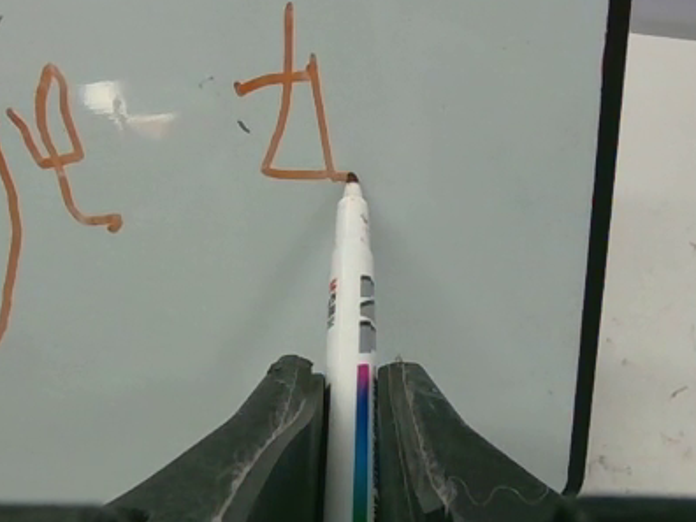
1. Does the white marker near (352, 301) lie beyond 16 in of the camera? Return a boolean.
false
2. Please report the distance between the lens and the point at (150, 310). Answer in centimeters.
22.4 cm
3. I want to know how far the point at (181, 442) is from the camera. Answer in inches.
9.8 in
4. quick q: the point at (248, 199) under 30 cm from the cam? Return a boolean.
true
